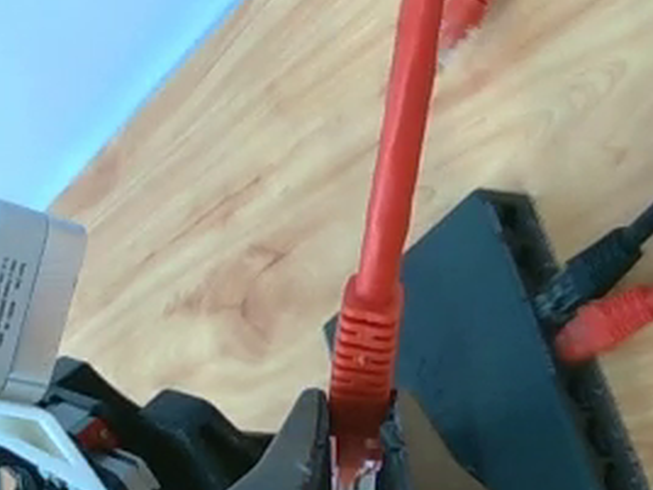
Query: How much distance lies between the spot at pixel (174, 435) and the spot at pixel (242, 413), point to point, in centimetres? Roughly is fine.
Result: roughly 26 cm
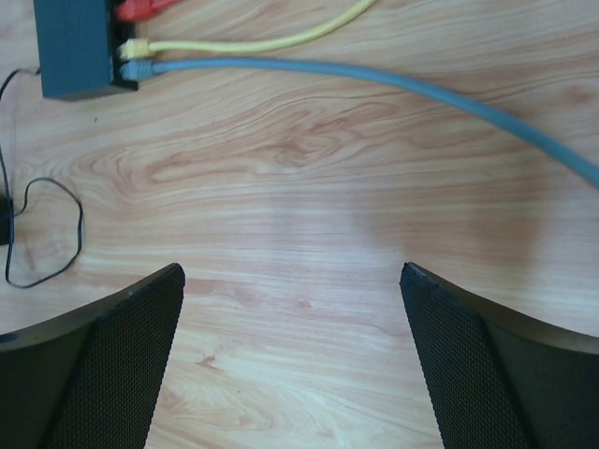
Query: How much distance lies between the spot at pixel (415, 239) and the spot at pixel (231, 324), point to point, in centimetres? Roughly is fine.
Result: roughly 15 cm
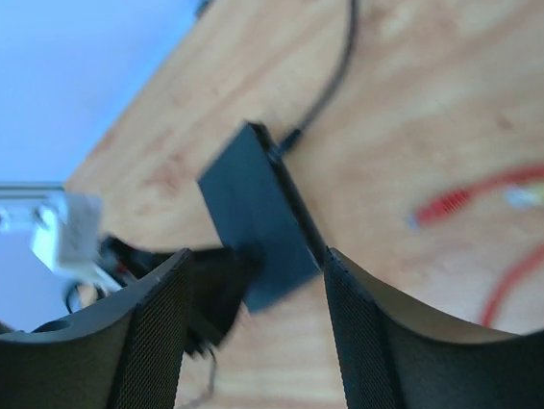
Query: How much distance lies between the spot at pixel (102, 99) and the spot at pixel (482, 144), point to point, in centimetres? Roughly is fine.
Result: roughly 53 cm
